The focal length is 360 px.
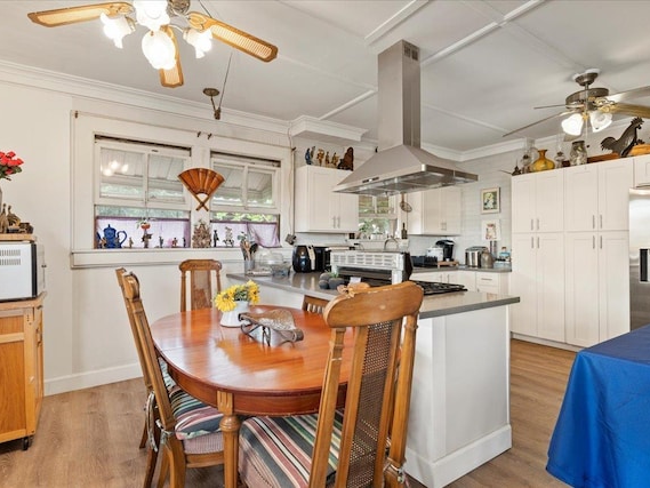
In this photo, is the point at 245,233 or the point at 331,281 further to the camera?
the point at 245,233

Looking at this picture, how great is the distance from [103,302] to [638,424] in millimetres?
3538

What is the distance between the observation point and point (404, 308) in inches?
37.5

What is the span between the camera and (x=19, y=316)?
80.3 inches

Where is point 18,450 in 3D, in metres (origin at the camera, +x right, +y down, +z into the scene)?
(-1.81, 1.22, 2.04)

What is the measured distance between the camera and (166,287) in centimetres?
340

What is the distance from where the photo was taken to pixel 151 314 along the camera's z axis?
332cm

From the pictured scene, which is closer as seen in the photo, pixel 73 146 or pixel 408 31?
pixel 408 31

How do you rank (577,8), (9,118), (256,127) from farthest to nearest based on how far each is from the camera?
(256,127)
(9,118)
(577,8)

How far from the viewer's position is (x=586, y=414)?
1.40 metres

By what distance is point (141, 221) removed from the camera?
11.1ft

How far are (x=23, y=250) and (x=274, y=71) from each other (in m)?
2.15

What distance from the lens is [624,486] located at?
4.29 feet

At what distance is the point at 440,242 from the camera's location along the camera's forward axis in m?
5.63

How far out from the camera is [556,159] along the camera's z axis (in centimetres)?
430

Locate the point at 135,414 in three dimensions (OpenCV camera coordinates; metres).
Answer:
(-1.37, 1.23, 2.54)

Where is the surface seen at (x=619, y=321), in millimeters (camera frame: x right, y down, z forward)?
(2961, 783, 3751)

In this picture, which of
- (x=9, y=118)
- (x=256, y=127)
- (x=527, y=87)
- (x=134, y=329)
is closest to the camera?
(x=134, y=329)

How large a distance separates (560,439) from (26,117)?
13.1 ft

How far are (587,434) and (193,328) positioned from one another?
1776 millimetres

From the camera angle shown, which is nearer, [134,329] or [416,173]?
[134,329]

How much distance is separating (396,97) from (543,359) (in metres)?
3.13

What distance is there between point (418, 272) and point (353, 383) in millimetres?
3490
